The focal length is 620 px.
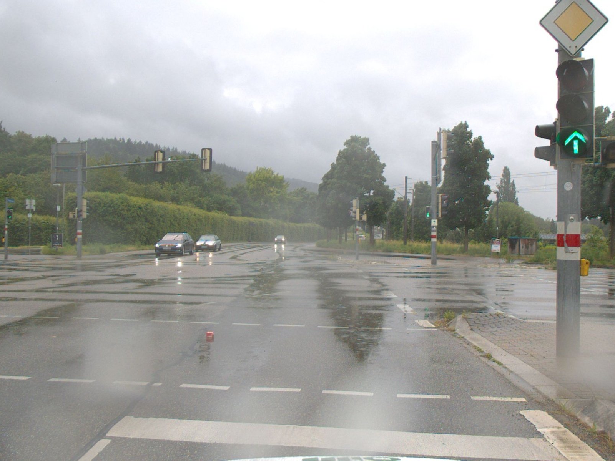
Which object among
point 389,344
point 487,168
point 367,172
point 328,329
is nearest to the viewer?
point 389,344

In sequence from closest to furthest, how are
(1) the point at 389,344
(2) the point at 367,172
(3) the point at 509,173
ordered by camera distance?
1. (3) the point at 509,173
2. (1) the point at 389,344
3. (2) the point at 367,172

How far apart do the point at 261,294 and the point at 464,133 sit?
3346 cm

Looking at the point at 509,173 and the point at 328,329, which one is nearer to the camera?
the point at 509,173

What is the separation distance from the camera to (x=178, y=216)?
205 feet

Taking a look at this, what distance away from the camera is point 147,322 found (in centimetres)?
1021

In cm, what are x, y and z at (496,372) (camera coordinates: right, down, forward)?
(204, 146, 667)

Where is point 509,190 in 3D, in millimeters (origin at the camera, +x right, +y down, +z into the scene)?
(2524, -478, 7722)

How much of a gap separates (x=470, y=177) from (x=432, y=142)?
15.8 m

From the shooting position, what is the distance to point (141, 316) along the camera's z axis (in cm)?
1099

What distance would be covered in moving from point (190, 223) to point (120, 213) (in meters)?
19.7

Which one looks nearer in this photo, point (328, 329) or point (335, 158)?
point (328, 329)

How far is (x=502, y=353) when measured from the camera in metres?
7.79

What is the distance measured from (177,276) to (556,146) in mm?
15007

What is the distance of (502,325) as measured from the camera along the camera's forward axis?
32.1 ft

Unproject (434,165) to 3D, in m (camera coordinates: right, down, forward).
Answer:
(6.50, -3.19, 31.72)

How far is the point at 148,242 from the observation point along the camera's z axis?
178ft

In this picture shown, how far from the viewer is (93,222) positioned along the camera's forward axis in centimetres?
4811

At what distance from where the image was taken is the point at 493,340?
8632mm

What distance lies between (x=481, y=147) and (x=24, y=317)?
38184 millimetres

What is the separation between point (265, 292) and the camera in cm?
1536

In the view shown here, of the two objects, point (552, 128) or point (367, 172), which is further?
point (367, 172)

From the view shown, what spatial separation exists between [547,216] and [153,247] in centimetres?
4458
